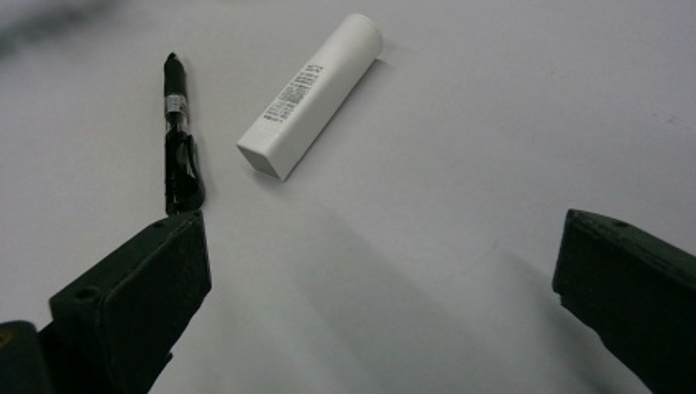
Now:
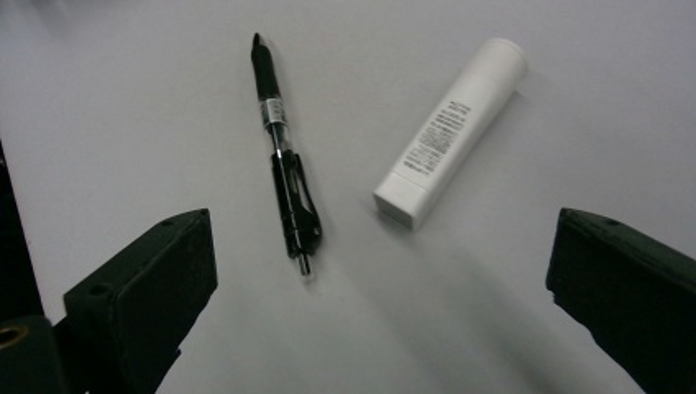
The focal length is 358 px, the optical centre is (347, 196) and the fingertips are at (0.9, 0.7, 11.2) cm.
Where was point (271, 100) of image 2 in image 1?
[173, 96]
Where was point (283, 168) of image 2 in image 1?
[173, 144]
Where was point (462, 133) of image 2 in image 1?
[315, 87]
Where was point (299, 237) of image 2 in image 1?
[176, 194]
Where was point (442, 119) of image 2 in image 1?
[300, 79]
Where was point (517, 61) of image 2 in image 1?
[370, 31]
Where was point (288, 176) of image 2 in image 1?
[176, 150]
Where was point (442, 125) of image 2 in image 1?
[299, 83]
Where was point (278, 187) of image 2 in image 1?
[167, 160]
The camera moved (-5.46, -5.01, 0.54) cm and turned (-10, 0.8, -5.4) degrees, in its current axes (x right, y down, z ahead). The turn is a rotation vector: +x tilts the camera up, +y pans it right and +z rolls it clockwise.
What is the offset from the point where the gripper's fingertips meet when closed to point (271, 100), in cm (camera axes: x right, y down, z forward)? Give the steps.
Same point in image 1: (173, 96)
Lens distortion: small
Corrected for the turn = (173, 96) rotated by (10, -0.8, 5.4) degrees = (168, 5)
Parallax in x = 168 - 271 = -103 px
Pixels from centre = 168 - 347 = -179 px
Depth = (focal length * move right - pixels from centre * move ahead) / parallax = (358 * (-5.46) - (-179) * 0.54) / (-103) = (-1954.68 - (-96.66)) / (-103) = -1858.02 / (-103) = 18.0 cm
Right of the camera = (x - centre x) * depth / focal length = (271 - 347) * 18.0 / 358 = -3.8 cm
Down from the camera = (y - centre y) * depth / focal length = (100 - 196) * 18.0 / 358 = -4.8 cm
Offset = (right, down, depth) - fingertips = (-3.8, -4.8, 18.0) - (0.9, 0.7, 11.2) = (-4.7, -5.5, 6.8) cm
Between the fingers? no
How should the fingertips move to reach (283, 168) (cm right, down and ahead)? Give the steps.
Same point in image 1: (173, 144)
Lens distortion: small
Corrected for the turn = (173, 144) rotated by (10, -0.8, 5.4) degrees = (168, 60)
Parallax in x = 168 - 283 = -115 px
Pixels from centre = 168 - 347 = -179 px
Depth = (focal length * move right - pixels from centre * move ahead) / parallax = (358 * (-5.46) - (-179) * 0.54) / (-115) = (-1954.68 - (-96.66)) / (-115) = -1858.02 / (-115) = 16.2 cm
Right of the camera = (x - centre x) * depth / focal length = (283 - 347) * 16.2 / 358 = -2.9 cm
Down from the camera = (y - centre y) * depth / focal length = (168 - 196) * 16.2 / 358 = -1.3 cm
Offset = (right, down, depth) - fingertips = (-2.9, -1.3, 16.2) - (0.9, 0.7, 11.2) = (-3.8, -2.0, 5.0) cm
Between the fingers? no
